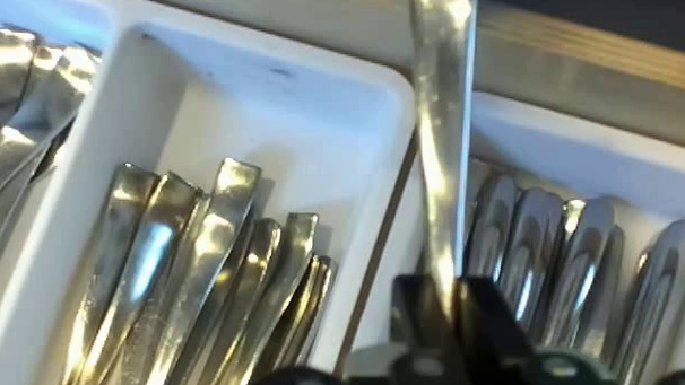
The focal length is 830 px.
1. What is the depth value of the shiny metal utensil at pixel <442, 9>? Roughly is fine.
about 19 cm
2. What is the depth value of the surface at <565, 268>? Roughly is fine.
about 33 cm
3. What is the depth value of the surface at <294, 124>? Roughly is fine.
about 36 cm
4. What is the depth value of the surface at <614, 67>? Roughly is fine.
about 29 cm
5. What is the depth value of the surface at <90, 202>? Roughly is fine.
about 34 cm
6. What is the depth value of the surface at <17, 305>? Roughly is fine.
about 30 cm
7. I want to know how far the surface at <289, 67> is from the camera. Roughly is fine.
about 33 cm
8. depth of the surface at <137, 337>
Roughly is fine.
about 33 cm
